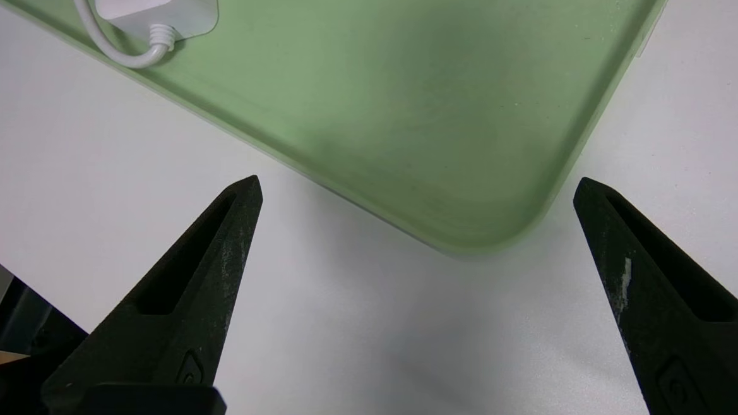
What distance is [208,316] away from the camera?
84mm

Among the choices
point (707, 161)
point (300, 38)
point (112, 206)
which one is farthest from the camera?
point (112, 206)

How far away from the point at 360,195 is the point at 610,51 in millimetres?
125

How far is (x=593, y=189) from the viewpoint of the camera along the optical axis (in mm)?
107

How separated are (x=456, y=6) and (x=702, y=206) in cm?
13.5

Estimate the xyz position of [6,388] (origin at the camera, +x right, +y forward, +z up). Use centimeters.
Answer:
(-22.9, 26.4, -11.5)

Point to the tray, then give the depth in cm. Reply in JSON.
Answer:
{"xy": [416, 105], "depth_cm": 19.1}

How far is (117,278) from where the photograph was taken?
0.23 meters

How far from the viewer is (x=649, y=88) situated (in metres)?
0.17

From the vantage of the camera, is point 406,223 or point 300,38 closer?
point 406,223

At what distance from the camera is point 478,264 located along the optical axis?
182mm

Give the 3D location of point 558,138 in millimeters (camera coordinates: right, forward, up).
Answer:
(81, 173, 30)

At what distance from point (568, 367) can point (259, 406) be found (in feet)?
0.49

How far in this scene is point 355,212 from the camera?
0.20 m

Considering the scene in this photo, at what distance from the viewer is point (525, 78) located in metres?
0.18

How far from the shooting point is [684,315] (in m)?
0.07

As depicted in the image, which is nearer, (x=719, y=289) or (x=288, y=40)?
(x=719, y=289)

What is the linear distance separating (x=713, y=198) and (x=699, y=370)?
12.8 cm
